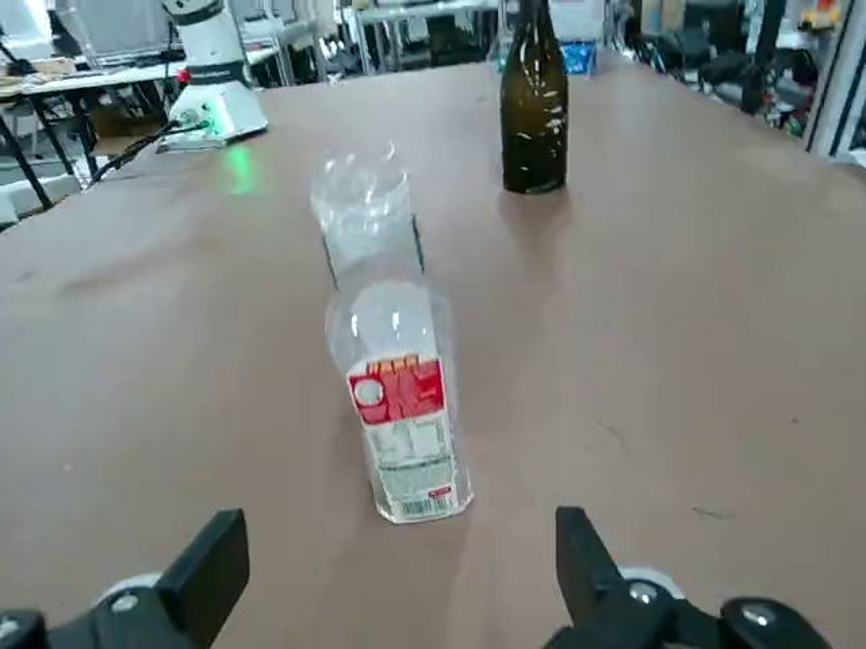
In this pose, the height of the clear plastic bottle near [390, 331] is 156 millimeters.
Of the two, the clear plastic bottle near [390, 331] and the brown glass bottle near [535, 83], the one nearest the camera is the clear plastic bottle.
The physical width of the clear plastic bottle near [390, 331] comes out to 50 millimeters.
